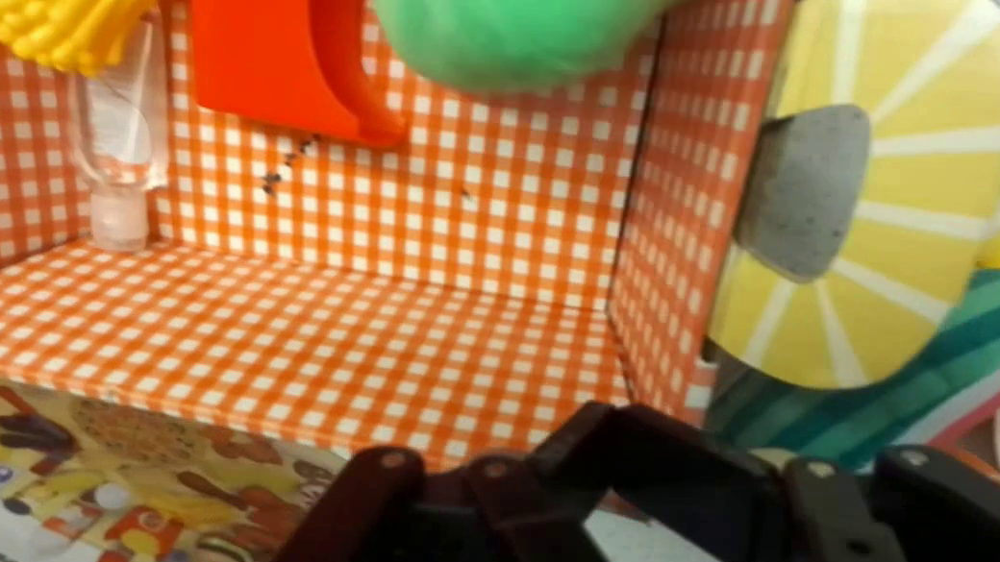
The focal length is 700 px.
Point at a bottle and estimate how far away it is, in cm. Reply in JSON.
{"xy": [120, 128], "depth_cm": 26.6}
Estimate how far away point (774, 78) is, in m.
0.143
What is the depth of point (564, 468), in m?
0.129
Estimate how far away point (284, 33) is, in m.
0.230
